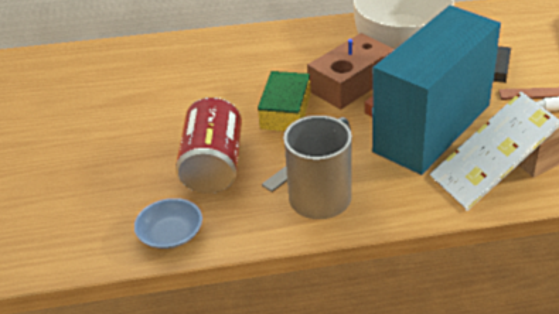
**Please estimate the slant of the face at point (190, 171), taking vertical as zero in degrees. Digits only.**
0

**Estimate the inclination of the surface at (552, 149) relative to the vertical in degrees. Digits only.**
0

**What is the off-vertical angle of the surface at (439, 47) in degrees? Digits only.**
90

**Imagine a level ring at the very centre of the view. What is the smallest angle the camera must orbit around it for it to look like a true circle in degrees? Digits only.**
49

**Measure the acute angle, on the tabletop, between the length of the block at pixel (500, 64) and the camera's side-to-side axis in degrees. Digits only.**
73

